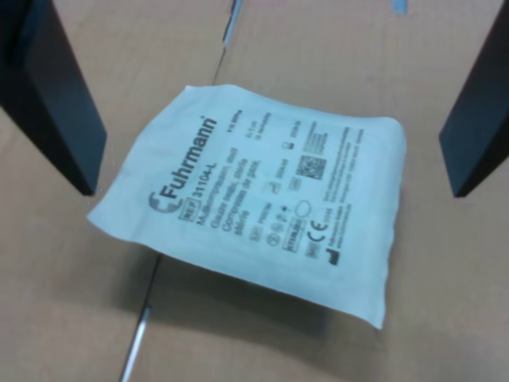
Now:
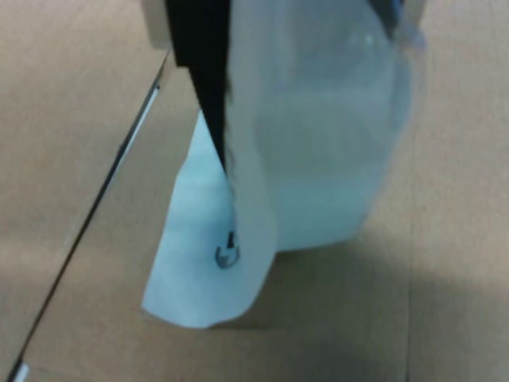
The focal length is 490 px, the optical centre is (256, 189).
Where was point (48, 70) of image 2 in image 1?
[128, 117]
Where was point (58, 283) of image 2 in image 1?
[158, 260]
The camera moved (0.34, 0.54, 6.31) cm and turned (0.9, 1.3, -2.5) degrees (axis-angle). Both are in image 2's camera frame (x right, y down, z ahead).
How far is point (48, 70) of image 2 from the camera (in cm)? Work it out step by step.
Same point in image 1: (128, 117)
Lens distortion: small
Without the rotation = (128, 117) rotated by (-0.9, -1.3, 2.5) degrees = (119, 119)
Shift in x = 119 - 48 = 71 px
Pixels from centre = 119 - 256 = -137 px
Depth = (focal length * move right - pixels from centre * move ahead) / shift = (490 * 0.34 - (-137) * 6.31) / 71 = (166.6 - (-864.47)) / 71 = 1031.07 / 71 = 14.5 cm
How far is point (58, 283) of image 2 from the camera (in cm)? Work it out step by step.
Same point in image 1: (158, 260)
Lens distortion: small
Without the rotation = (158, 260) rotated by (-0.9, -1.3, 2.5) degrees = (143, 264)
Shift in x = 143 - 58 = 85 px
Pixels from centre = 143 - 256 = -113 px
Depth = (focal length * move right - pixels from centre * move ahead) / shift = (490 * 0.34 - (-113) * 6.31) / 85 = (166.6 - (-713.03)) / 85 = 879.63 / 85 = 10.3 cm
